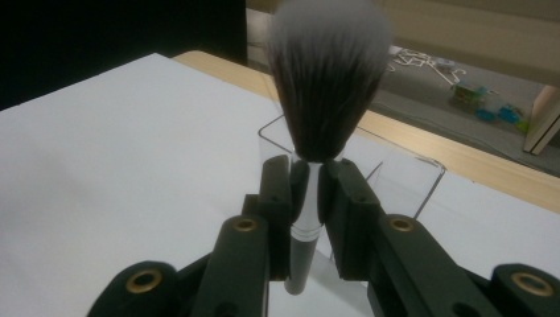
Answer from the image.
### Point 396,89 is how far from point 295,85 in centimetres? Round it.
198 centimeters

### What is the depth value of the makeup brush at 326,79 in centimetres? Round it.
7 centimeters

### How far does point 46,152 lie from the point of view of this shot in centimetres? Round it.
36 centimeters

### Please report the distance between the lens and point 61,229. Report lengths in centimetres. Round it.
28 centimeters

